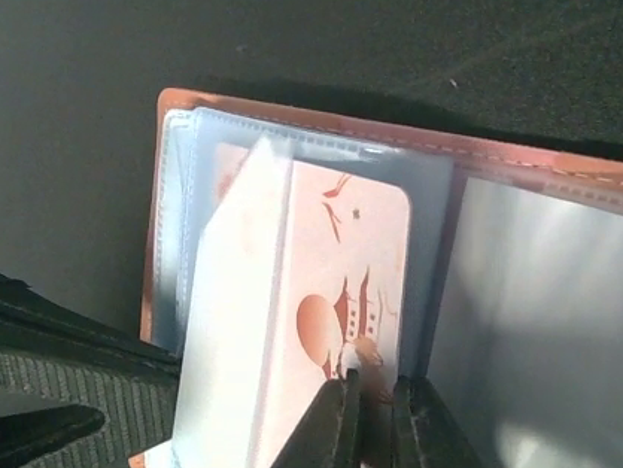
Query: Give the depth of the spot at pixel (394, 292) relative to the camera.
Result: approximately 8.9 cm
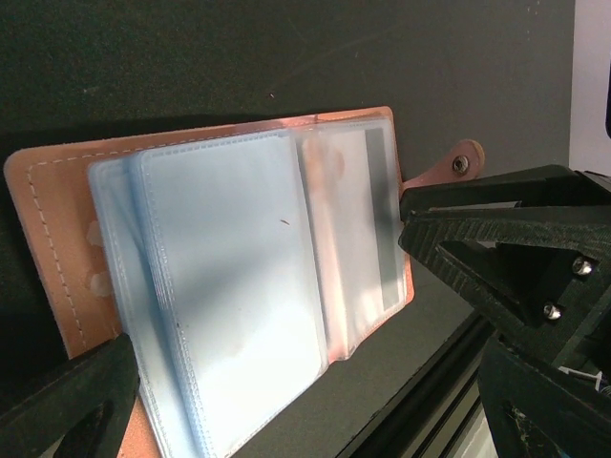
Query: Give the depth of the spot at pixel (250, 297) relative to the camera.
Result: approximately 11.5 cm
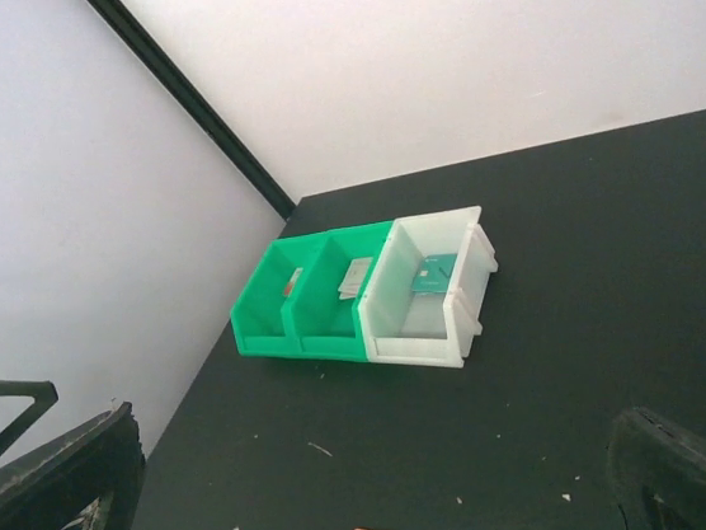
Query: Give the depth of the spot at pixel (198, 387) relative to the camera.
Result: approximately 78.7 cm
